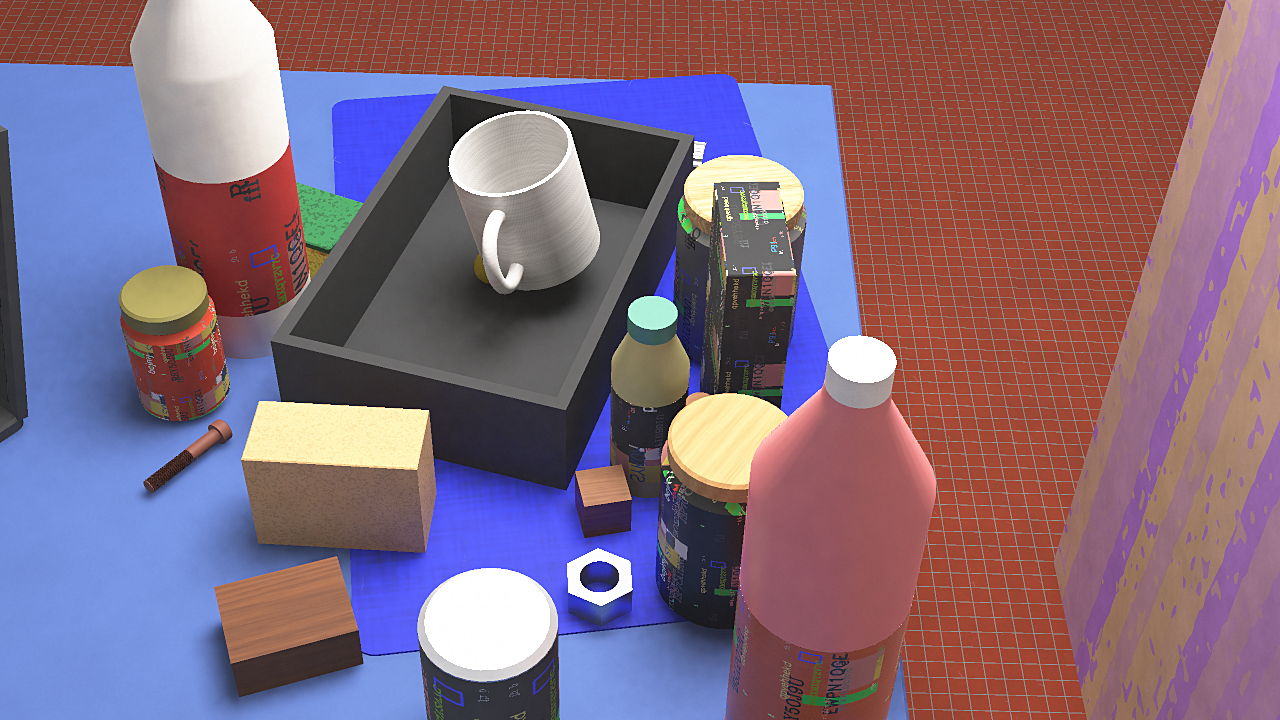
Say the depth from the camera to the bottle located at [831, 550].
Roughly 76.2 cm

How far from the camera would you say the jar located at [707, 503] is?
Roughly 93.5 cm

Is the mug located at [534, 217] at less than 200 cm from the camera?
Yep

